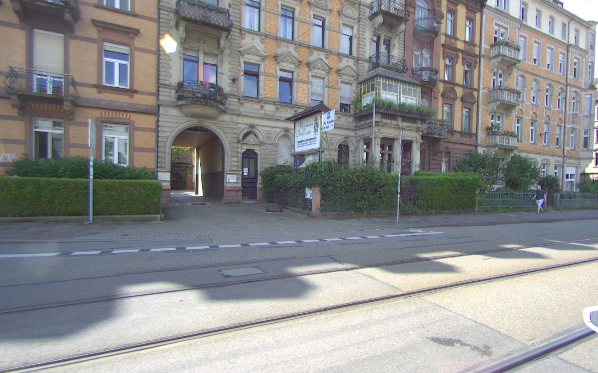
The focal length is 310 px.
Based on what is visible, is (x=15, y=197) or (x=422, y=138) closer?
(x=15, y=197)

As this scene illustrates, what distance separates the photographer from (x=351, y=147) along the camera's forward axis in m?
21.0

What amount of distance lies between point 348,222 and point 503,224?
689 cm

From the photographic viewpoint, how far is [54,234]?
7588 millimetres

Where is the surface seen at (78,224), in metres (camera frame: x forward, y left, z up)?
(8.86, 6.44, -1.00)

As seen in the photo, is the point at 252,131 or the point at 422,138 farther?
the point at 422,138

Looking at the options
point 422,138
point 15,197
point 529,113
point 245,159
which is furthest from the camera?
point 529,113

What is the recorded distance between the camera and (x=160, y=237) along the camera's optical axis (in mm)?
7864

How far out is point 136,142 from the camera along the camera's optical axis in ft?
49.5

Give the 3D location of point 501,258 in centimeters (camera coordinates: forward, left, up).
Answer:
(634, -415, -139)

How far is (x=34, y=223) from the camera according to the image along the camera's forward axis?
874 cm

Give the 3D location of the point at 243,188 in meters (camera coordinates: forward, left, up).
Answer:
(17.91, 3.40, 0.01)

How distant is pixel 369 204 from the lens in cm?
1430

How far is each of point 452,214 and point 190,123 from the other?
1411 centimetres

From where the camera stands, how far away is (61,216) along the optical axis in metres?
9.32

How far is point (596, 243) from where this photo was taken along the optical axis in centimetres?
844

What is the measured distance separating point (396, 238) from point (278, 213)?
5.74 metres

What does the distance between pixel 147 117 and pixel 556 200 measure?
2764 centimetres

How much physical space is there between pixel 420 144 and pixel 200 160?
1813cm

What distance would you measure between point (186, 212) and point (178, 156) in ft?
104

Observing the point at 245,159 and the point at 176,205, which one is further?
the point at 245,159

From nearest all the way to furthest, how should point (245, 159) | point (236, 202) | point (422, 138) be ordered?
point (236, 202)
point (245, 159)
point (422, 138)

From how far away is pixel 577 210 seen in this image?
19925 mm
